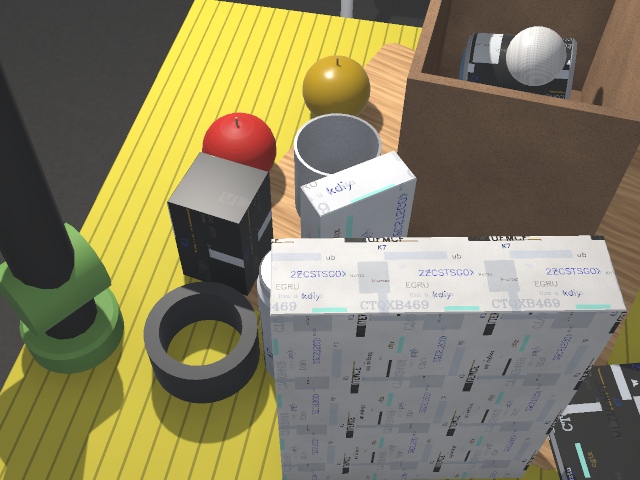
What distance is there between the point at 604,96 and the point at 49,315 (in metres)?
0.584

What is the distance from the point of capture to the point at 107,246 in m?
0.805

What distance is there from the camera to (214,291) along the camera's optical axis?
715mm

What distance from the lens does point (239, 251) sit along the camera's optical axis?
2.324 feet

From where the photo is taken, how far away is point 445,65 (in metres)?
0.981

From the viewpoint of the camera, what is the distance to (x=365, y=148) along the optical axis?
0.816 meters

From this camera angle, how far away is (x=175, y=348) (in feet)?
2.401

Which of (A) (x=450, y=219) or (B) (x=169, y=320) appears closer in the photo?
(B) (x=169, y=320)

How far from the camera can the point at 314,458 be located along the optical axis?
611 mm

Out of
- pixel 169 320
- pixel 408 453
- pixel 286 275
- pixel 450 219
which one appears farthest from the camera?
pixel 450 219

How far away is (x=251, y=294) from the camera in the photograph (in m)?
0.770

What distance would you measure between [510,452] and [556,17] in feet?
1.728

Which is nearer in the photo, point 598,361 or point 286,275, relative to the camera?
point 286,275

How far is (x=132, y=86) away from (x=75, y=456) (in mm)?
1394

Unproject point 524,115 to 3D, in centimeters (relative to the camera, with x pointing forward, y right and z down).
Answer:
(64.0, 17.3, -10.5)

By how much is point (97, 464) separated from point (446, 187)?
0.409m

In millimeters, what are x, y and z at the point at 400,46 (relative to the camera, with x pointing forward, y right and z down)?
(1011, 108, -259)
